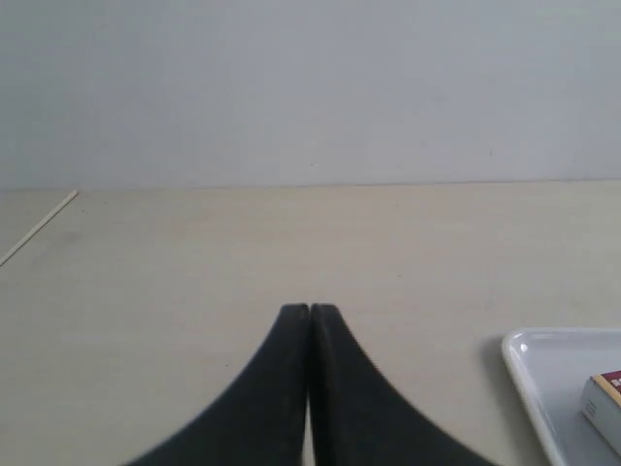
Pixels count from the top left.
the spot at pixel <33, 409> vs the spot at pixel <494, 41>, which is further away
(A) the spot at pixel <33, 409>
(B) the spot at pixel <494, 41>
B
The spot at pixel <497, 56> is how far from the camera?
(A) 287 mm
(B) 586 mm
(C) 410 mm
B
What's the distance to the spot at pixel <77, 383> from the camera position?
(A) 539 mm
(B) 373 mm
B
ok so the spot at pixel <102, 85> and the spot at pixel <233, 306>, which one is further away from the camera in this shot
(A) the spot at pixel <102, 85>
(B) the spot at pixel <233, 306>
A
